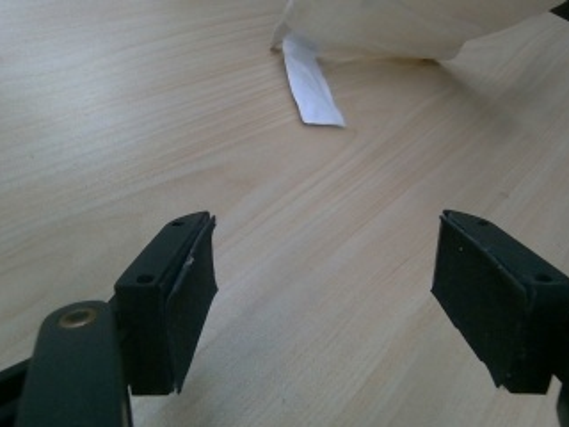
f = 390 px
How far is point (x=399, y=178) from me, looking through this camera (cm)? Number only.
21.3
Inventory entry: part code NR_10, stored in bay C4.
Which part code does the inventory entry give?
The part code is NR_10.
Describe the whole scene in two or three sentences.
The view looks down on a light surface with a wood-grain pattern, and black gripper jaws come in at the lower left and right. At the top is part of a beige item that looks like cloth, with a narrow white strip sticking out from under its edge. Nothing is held between the jaws.
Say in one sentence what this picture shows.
Two black gripper jaws are held open over a pale wood-grain surface, with a beige, cloth-like item and a white strip near the top.
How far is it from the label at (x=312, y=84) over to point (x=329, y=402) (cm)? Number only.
19.3
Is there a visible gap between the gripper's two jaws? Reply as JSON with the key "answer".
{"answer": "yes"}
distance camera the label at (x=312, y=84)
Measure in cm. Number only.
25.4
